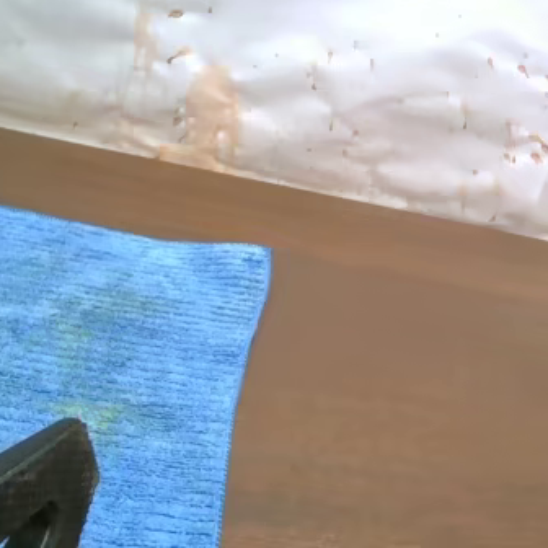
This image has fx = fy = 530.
Along the gripper's forward direction, how far do the fingertips have left to the cloth located at (13, 318), in metres? No need to be exact. Reply in plain English.
The cloth located at (13, 318) is 0.20 m ahead.
need to line the fingers up with the cloth located at (13, 318), which way, left or right? Reply in plain English.
Easy: left.
